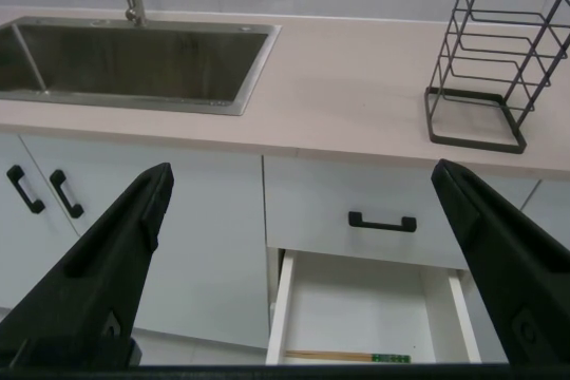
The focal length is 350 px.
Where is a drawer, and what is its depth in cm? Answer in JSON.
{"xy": [367, 306], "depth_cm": 74.4}
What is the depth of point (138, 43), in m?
0.864
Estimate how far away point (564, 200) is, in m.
0.480
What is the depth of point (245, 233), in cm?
61.9
